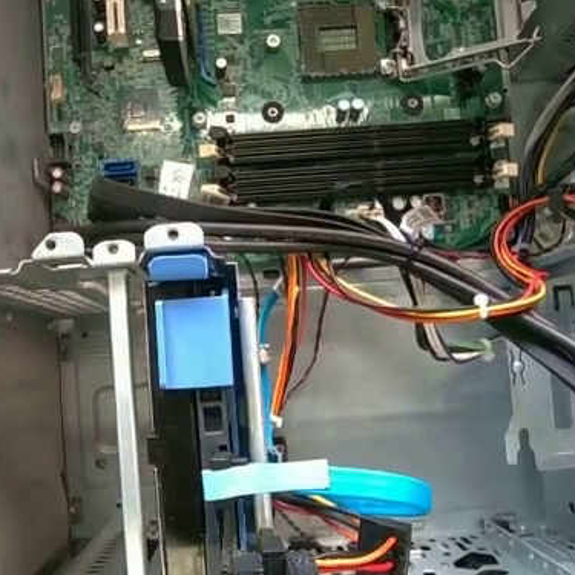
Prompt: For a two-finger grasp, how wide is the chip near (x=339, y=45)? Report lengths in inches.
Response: 1.6 in.

